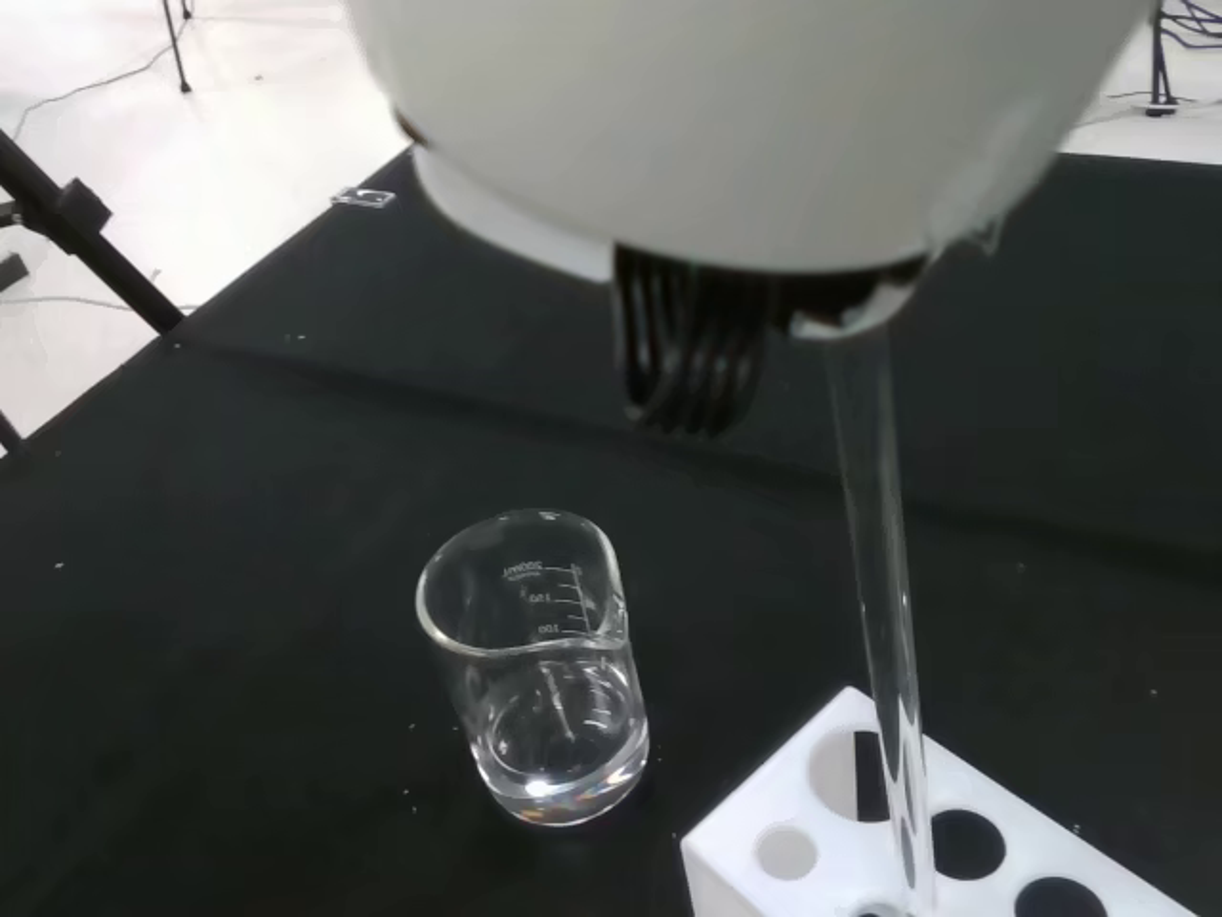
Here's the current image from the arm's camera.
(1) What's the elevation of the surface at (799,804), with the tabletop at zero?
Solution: ~8.8 cm
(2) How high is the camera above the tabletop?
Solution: ~36.8 cm
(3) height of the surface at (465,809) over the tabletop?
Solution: ~0.0 cm
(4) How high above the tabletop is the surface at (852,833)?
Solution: ~8.8 cm
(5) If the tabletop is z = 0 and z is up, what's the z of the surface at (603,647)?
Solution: ~9.0 cm
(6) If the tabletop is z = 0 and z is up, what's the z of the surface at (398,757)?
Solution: ~0.0 cm
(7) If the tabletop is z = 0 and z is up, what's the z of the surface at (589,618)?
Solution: ~5.0 cm
